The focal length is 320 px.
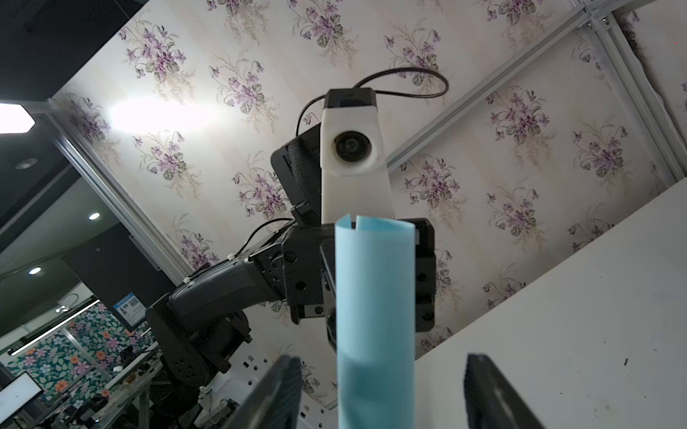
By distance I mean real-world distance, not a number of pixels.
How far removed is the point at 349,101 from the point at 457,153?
0.570 m

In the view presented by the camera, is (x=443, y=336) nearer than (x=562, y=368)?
No

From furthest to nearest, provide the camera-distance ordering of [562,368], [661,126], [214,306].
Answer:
[661,126] → [562,368] → [214,306]

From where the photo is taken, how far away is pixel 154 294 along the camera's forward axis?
0.909 metres

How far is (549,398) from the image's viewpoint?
1.557ft

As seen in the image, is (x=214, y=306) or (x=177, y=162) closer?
(x=214, y=306)

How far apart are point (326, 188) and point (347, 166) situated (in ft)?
0.075

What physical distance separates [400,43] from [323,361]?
0.729 m

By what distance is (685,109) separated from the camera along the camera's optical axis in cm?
53.6

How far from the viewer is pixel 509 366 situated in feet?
1.860

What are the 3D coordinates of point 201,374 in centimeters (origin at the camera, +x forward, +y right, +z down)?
(44.1, -17.4, 18.4)

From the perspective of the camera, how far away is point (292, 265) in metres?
0.216

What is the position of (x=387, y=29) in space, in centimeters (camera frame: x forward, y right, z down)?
(63.9, 9.3, -36.1)

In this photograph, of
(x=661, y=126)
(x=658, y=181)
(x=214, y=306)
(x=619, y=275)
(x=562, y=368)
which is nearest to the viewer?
(x=214, y=306)

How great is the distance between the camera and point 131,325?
34.72 inches

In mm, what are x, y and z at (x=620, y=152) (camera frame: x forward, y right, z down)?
(633, 604, -127)

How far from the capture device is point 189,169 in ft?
2.517

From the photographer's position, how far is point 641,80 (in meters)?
0.564

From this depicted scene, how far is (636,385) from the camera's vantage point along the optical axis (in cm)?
40.1

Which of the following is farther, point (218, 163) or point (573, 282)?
point (218, 163)

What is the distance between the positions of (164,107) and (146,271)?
40.1cm

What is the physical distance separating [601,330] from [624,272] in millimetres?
126

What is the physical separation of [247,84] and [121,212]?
392 millimetres
